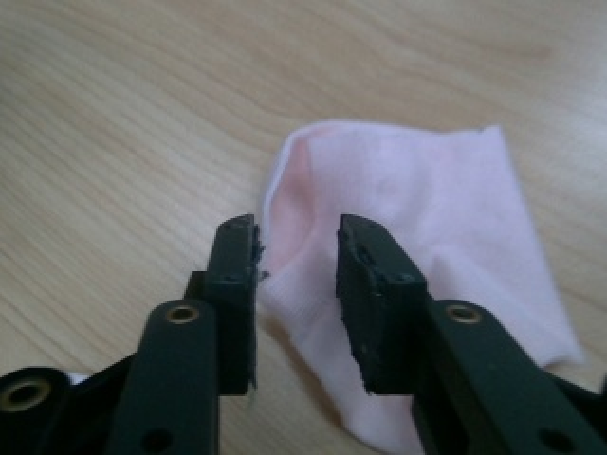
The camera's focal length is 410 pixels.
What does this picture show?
A black two-fingered gripper is positioned over a piece of pale pink fabric lying on a light wood-grain surface.
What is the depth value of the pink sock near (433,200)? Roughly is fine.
0.13 m.
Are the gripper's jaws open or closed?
Open
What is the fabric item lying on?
A light wood-grain surface
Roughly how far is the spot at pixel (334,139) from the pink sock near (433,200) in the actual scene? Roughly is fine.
0.03 m.
